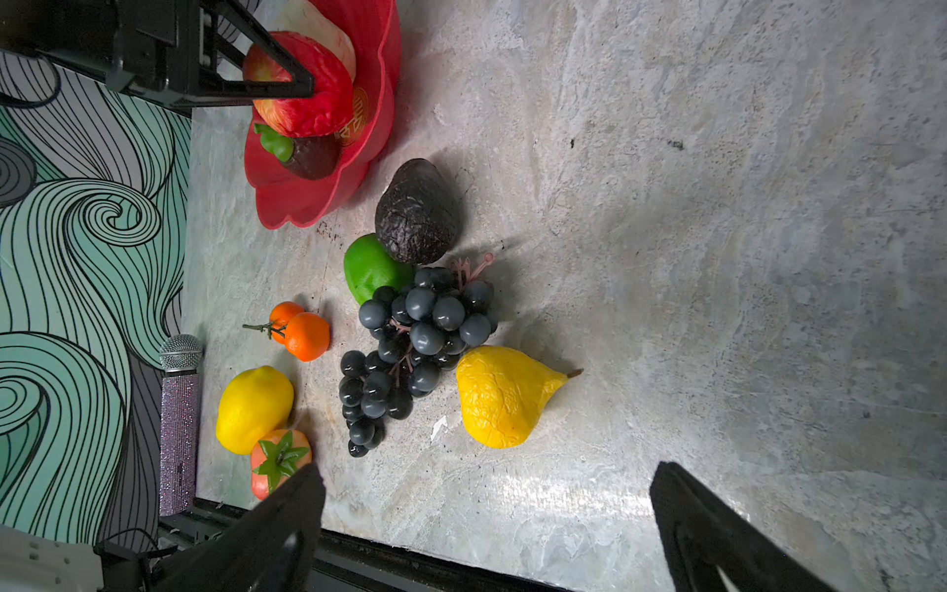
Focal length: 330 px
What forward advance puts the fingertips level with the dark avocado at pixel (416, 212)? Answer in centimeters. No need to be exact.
15 centimeters
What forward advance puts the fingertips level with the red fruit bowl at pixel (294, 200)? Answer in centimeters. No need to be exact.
30 centimeters
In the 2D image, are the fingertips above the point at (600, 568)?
yep
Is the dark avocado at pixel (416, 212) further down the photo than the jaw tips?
nope
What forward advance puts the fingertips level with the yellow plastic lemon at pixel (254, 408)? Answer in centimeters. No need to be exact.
18 centimeters
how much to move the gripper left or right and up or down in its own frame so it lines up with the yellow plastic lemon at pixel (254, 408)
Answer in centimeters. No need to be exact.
23 centimeters to the left, 16 centimeters down
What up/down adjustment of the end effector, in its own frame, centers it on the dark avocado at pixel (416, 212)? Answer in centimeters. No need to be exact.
3 centimeters up
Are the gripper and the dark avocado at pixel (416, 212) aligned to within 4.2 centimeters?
nope
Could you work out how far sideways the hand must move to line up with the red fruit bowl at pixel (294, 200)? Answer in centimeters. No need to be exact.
20 centimeters to the left
